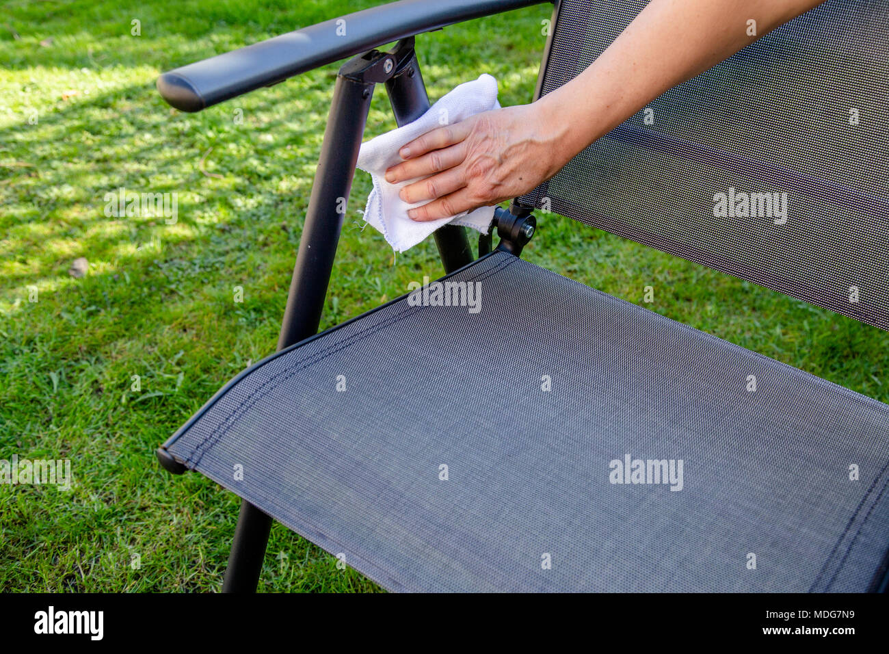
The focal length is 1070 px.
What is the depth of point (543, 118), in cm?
95.9
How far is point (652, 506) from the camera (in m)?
0.82
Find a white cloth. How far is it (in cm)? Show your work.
Position in the image: (388, 157)
Opposite edges: (382, 233), (482, 74)
Apparent size = sqrt((482 - 382)**2 + (233 - 74)**2) = 188 px
Actual size ~ 17.0 cm
Depth = focal length * actual size / apparent size = 1070 * 17.0 / 188 = 96.8 cm
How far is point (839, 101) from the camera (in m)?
0.96
